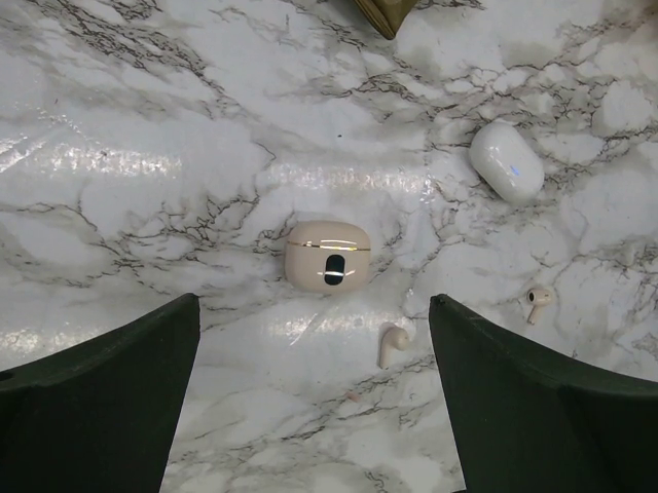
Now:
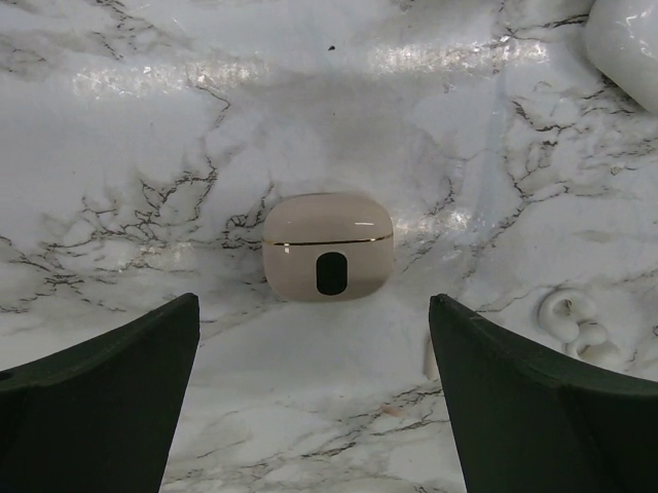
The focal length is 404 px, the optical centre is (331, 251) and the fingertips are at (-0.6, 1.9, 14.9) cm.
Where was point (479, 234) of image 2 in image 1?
[415, 262]
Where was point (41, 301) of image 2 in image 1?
[104, 279]
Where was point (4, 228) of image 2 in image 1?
[95, 217]
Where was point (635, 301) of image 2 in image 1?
[505, 318]
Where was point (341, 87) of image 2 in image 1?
[342, 159]
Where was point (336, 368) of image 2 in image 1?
[318, 356]
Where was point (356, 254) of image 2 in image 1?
[351, 258]
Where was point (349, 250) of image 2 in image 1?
[347, 254]
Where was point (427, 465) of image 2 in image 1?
[375, 450]
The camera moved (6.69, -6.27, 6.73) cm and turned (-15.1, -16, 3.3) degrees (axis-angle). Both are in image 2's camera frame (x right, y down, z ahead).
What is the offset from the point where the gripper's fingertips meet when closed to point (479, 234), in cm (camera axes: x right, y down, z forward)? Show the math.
Match in image 1: (415, 262)
Lens distortion: small
Without the rotation = (415, 262) rotated by (15.1, 16, -3.3) degrees = (546, 139)
Disparity in y = 139 - 234 = -95 px
Pixels from centre = 139 - 251 = -112 px
Depth = (focal length * move down - pixels from centre * move ahead) / disparity = (404 * (-6.27) - (-112) * 6.73) / (-95) = (-2533.08 - (-753.76)) / (-95) = -1779.32 / (-95) = 18.7 cm
Right of the camera = (x - centre x) * depth / focal length = (479 - 331) * 18.7 / 404 = 6.9 cm
Down from the camera = (y - centre y) * depth / focal length = (234 - 251) * 18.7 / 404 = -0.8 cm
From the fingertips = (right, down, depth) - fingertips = (6.9, -0.8, 18.7) - (-0.6, 1.9, 14.9) = (7.5, -2.7, 3.8) cm
If I closed now, would that point be between the fingertips? no
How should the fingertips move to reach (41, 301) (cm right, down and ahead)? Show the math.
Match in image 1: (104, 279)
Lens distortion: small
Without the rotation = (104, 279) rotated by (15.1, 16, -3.3) degrees = (233, 182)
Disparity in x = 233 - 41 = 192 px
Pixels from centre = 233 - 331 = -98 px
Depth = (focal length * move right - pixels from centre * move ahead) / disparity = (404 * 6.69 - (-98) * 6.73) / 192 = (2702.76 - (-659.54)) / 192 = 3362.3 / 192 = 17.5 cm
Right of the camera: about -12.8 cm
Down from the camera: about 2.2 cm
From the fingertips = (right, down, depth) - fingertips = (-12.8, 2.2, 17.5) - (-0.6, 1.9, 14.9) = (-12.2, 0.3, 2.6) cm
If I closed now, would that point be between the fingertips? no
